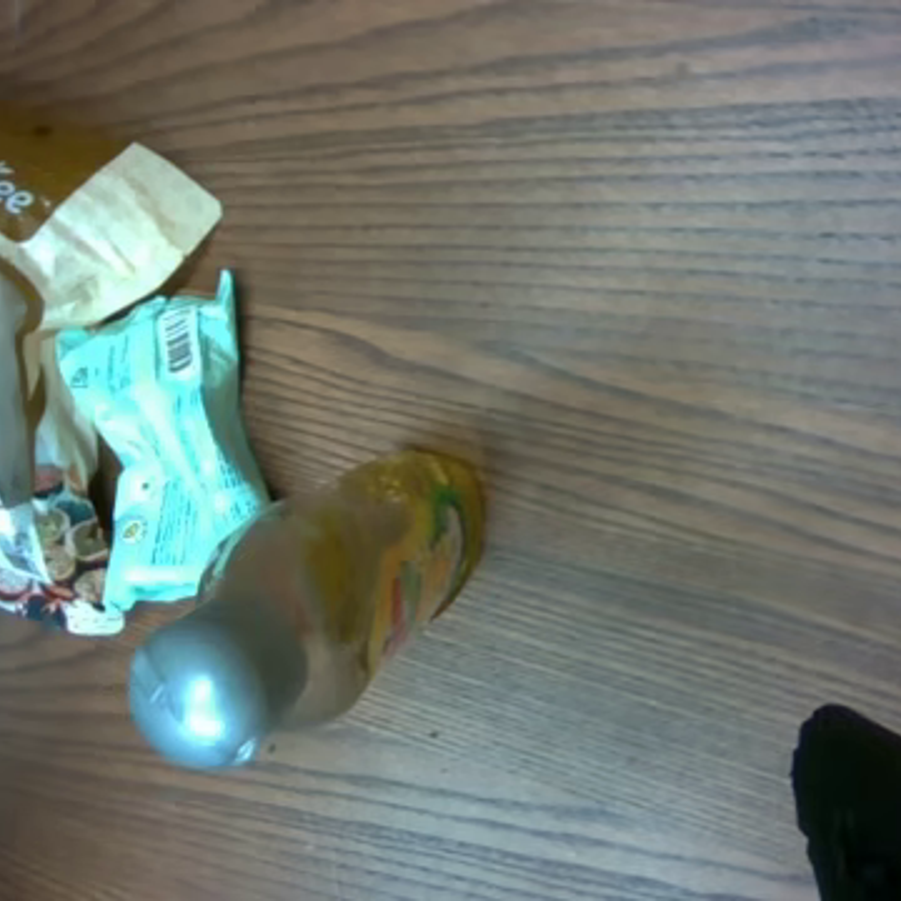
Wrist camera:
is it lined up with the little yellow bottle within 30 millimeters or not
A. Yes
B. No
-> B
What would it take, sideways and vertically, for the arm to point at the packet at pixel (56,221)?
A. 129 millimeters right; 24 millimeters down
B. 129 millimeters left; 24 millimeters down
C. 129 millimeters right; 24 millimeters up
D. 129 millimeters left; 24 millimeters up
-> D
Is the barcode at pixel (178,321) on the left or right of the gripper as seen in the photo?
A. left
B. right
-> A
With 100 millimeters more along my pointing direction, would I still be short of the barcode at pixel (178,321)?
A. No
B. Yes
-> B
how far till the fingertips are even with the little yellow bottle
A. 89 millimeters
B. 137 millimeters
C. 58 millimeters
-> A
